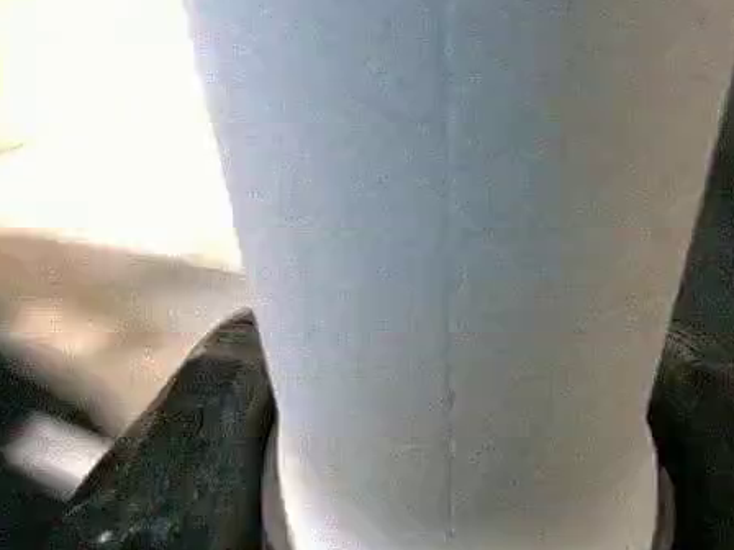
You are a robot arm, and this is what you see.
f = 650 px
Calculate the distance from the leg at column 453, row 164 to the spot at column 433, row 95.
5 millimeters
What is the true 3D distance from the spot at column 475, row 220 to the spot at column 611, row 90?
13 millimeters
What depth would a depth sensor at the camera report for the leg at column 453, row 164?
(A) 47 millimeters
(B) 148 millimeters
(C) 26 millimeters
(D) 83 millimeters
(A) 47 millimeters
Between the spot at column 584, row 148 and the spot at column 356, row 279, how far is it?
21 millimeters
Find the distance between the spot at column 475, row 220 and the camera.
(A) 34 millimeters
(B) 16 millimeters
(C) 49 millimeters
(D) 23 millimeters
(C) 49 millimeters
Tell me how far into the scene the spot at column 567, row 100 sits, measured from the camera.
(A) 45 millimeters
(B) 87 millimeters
(A) 45 millimeters
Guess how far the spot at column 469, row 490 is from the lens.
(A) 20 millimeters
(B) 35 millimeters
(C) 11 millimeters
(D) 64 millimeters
(D) 64 millimeters
